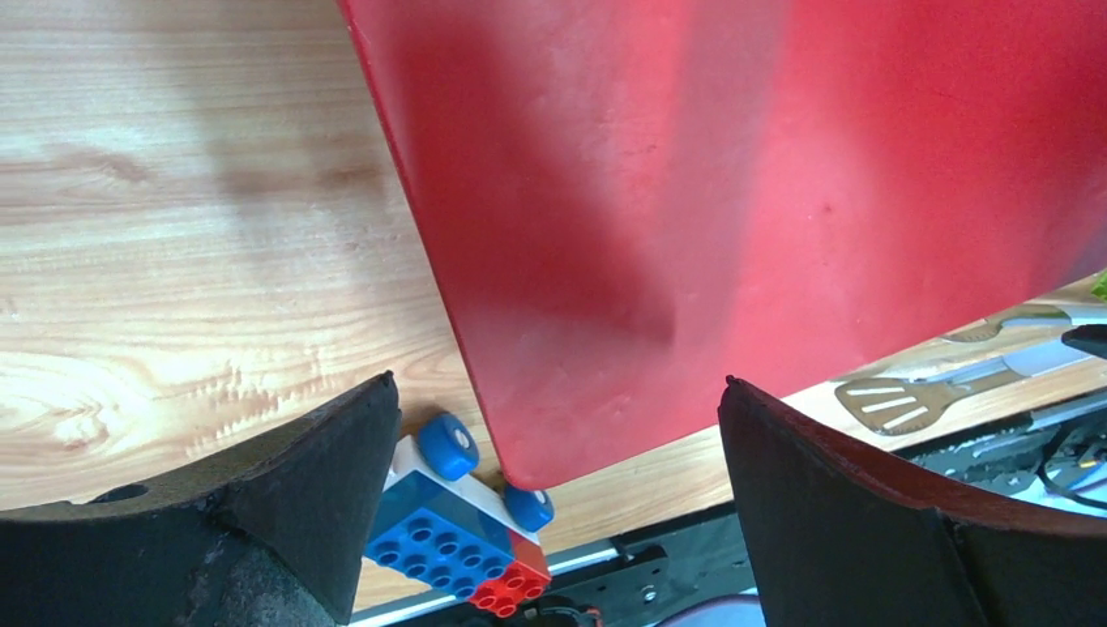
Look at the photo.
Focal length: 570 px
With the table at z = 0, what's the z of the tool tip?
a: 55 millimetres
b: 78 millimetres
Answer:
b
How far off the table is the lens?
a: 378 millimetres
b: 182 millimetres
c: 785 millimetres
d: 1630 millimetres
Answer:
b
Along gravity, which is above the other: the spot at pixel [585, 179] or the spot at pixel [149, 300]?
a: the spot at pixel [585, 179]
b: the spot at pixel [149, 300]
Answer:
a
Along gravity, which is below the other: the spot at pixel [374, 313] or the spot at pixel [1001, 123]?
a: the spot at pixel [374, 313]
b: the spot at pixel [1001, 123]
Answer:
a
